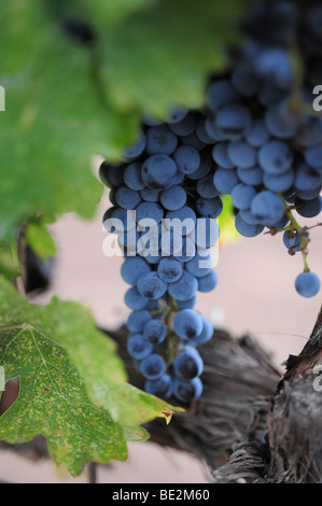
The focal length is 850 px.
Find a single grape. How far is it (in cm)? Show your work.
Position in the image: (275, 157)
Endpoints: (259, 156), (292, 157)
Apparent size = sqrt((292 - 259)^2 + (157 - 156)^2) = 33 px
Actual size: about 1.2 cm
Distance = focal length * actual size / apparent size = 850 * 1.2 / 33 = 30.9 cm
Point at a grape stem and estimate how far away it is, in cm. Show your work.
Position in the image: (299, 232)
Endpoints: (280, 195), (309, 270)
Apparent size = sqrt((309 - 280)^2 + (270 - 195)^2) = 80 px
Actual size: about 3.2 cm
Distance = focal length * actual size / apparent size = 850 * 3.2 / 80 = 34.0 cm
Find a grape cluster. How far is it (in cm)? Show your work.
Position in the image: (167, 249)
Endpoints: (169, 395), (171, 115)
Apparent size = sqrt((171 - 169)^2 + (395 - 115)^2) = 280 px
Actual size: about 12.6 cm
Distance = focal length * actual size / apparent size = 850 * 12.6 / 280 = 38.2 cm
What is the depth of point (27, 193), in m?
0.282
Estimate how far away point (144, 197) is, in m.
0.366
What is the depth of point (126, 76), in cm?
26.6
